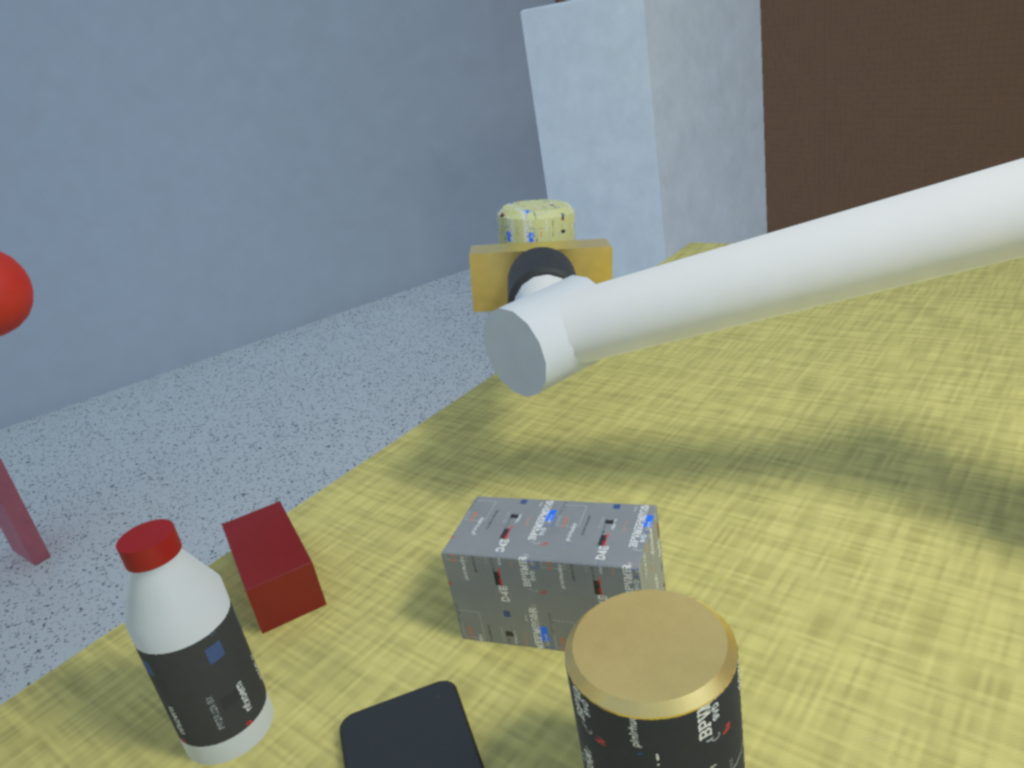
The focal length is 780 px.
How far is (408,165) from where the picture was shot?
150.79 inches

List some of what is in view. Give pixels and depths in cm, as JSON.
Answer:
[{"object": "box", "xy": [546, 565], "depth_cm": 46.0}, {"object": "bottle", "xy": [192, 646], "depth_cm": 42.2}]

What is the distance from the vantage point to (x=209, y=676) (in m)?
0.432

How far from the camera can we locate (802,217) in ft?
10.552

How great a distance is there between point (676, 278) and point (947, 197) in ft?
0.495

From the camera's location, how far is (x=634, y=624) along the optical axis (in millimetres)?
346

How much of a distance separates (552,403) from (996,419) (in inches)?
15.42

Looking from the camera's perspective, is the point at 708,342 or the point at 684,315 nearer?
the point at 684,315

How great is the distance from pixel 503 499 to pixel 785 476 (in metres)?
0.241

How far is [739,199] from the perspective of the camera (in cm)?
185.8

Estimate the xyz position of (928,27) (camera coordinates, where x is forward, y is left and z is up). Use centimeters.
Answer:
(253.6, -135.5, 115.9)

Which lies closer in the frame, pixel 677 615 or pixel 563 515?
pixel 677 615

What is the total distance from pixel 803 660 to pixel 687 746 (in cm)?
17.1

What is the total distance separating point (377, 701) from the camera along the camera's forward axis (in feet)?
1.565

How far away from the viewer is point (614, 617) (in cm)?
35.2

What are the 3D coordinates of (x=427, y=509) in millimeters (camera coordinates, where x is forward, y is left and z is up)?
(662, 72, -107)

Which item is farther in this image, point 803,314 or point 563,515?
point 803,314

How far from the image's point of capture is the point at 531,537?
1.579 ft
